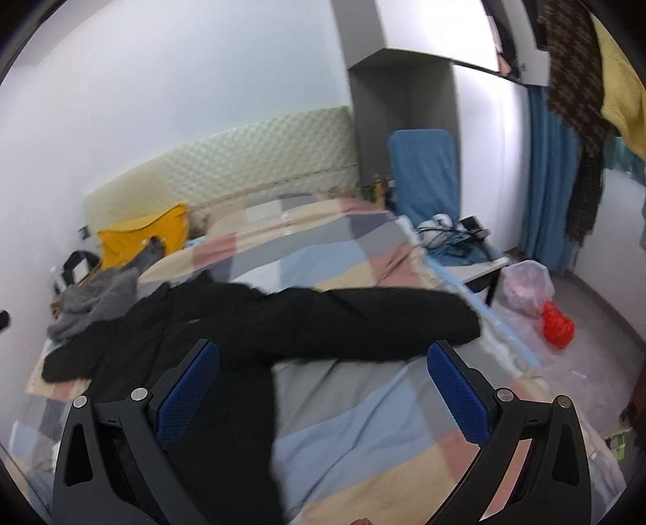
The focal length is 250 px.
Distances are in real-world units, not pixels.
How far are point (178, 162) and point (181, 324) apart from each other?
985 mm

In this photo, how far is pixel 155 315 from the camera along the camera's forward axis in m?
0.585

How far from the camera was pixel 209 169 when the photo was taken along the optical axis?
3.759 ft

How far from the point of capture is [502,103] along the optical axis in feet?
2.795

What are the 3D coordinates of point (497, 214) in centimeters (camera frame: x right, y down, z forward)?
(109.0, -33.8, 121.3)

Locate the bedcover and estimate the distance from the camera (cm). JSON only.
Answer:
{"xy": [363, 424], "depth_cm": 33.2}

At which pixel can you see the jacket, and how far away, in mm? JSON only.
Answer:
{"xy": [226, 335], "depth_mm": 492}

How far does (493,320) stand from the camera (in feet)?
1.449

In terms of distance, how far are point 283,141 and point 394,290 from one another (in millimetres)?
1025

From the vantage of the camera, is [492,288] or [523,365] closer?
[523,365]

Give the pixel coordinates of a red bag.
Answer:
(557, 325)

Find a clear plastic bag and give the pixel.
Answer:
[527, 287]

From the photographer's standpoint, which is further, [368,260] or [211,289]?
[368,260]

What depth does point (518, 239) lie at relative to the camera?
54.48 inches

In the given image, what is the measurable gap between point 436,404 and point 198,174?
1.375m

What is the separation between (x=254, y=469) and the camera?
0.253 m

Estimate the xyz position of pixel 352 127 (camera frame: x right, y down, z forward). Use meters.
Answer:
(0.180, -0.787, 1.205)

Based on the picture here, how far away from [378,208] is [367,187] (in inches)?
16.34

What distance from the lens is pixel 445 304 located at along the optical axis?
44.4 cm

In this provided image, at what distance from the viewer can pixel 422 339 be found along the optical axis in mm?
411

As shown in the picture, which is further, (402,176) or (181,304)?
(402,176)
